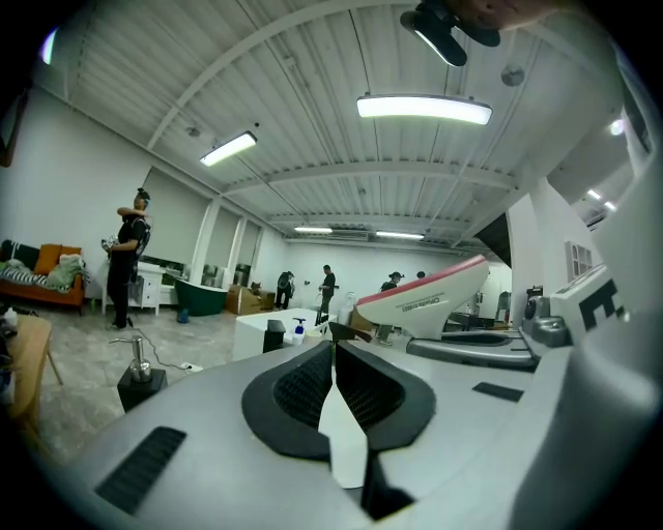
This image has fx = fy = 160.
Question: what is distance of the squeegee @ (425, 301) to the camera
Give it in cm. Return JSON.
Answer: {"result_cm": 14.0}

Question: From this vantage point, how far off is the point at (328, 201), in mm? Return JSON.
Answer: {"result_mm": 3367}

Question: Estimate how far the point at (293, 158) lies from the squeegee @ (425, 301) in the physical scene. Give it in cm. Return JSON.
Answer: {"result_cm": 275.4}

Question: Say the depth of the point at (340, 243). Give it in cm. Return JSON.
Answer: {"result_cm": 468.0}

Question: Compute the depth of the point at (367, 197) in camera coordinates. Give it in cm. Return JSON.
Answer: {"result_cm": 296.3}

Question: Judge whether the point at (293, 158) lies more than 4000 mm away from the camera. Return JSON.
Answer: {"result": false}

